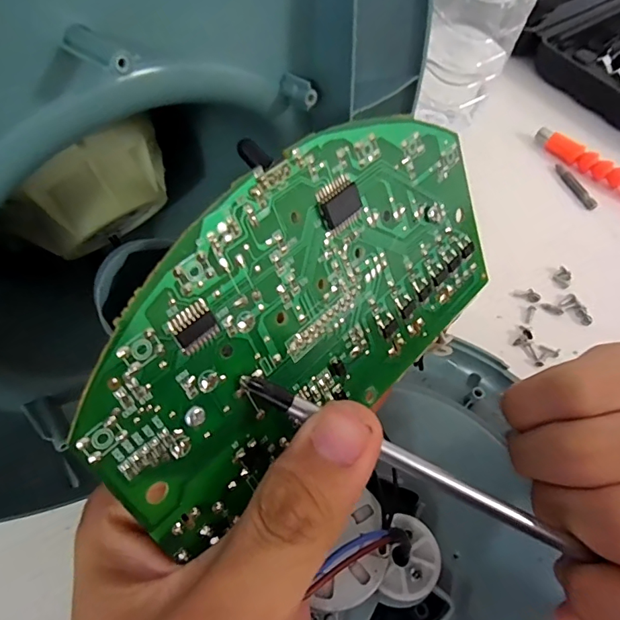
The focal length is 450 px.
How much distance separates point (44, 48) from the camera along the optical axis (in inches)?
4.52

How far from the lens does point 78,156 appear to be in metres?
0.179

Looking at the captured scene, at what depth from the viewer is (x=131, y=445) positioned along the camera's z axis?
9.6cm

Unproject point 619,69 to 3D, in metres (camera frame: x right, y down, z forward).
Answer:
(0.289, -0.224, 0.458)

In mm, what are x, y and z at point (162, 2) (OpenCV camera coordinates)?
(-42, -87, 131)

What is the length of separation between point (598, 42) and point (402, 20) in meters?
0.431

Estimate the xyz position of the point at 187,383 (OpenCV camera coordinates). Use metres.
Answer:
(-0.028, 0.017, 0.103)

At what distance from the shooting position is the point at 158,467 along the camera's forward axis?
3.98 inches

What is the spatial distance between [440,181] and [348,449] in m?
0.096

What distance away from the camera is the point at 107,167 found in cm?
18.7

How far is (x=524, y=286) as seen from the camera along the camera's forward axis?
0.327 metres

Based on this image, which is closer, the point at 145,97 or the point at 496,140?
the point at 145,97

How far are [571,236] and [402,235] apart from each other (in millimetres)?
276

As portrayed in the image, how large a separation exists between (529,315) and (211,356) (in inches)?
10.48

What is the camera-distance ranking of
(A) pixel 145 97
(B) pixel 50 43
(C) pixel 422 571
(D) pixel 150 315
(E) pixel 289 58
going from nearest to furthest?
1. (D) pixel 150 315
2. (B) pixel 50 43
3. (A) pixel 145 97
4. (E) pixel 289 58
5. (C) pixel 422 571

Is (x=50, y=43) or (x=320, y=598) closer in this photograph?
(x=50, y=43)

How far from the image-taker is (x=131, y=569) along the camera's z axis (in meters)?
0.108

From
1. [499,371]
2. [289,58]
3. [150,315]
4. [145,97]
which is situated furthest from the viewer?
[499,371]

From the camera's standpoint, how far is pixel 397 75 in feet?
0.647

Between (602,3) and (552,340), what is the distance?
0.431m

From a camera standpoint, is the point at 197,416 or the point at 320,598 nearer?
the point at 197,416

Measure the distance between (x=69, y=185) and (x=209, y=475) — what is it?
13.5 centimetres

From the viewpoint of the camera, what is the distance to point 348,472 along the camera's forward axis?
0.104 m
